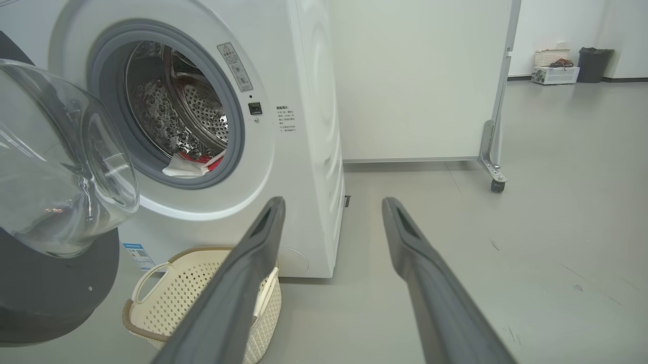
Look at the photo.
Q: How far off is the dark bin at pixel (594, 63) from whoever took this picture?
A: Approx. 2.039 m
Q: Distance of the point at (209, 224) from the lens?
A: Approx. 0.611 m
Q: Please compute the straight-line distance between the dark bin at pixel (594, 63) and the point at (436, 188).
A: Approx. 2.411 m
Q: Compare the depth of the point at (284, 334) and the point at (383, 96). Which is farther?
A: The point at (383, 96)
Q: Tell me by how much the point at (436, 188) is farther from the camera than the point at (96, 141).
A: Approx. 0.671 m
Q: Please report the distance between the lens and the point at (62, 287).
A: Approx. 0.317 m
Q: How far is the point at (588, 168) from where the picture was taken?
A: Approx. 1.041 m
